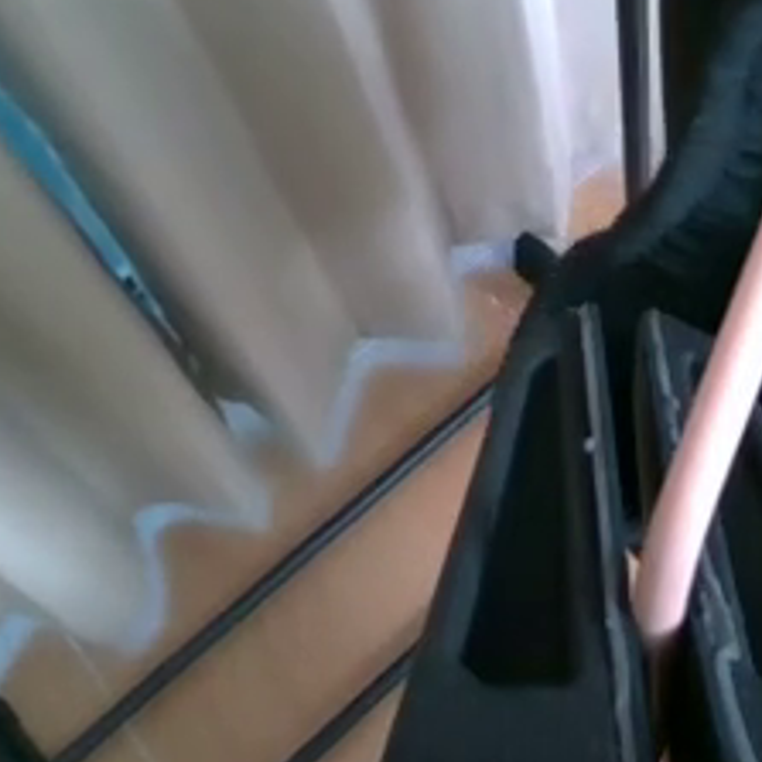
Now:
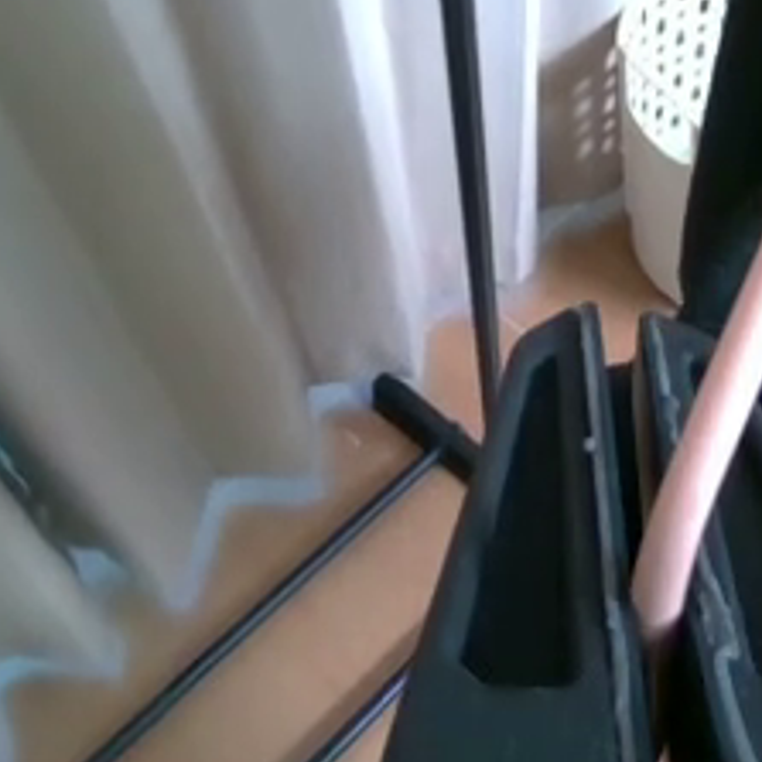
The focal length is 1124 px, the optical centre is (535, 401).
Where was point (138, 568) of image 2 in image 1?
[283, 423]
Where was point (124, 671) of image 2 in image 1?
[269, 521]
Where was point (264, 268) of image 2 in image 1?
[410, 121]
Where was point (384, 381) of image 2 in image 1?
[525, 240]
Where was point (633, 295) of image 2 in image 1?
out of view
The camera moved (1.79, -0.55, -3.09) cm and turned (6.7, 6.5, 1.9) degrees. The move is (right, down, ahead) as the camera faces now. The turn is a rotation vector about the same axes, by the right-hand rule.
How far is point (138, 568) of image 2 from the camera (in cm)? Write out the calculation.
Same point in image 1: (283, 423)
Lens distortion: small
Corrected for the turn = (283, 423) rotated by (-6.7, -6.5, -1.9) degrees = (145, 569)
Shift in x = 145 - 138 = 7 px, too small to triangulate
Depth ≈ 114.7 cm
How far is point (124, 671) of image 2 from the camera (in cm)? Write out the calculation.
Same point in image 1: (269, 521)
Lens distortion: small
Corrected for the turn = (269, 521) rotated by (-6.7, -6.5, -1.9) degrees = (130, 674)
Shift in x = 130 - 124 = 6 px, too small to triangulate
Depth ≈ 119.8 cm
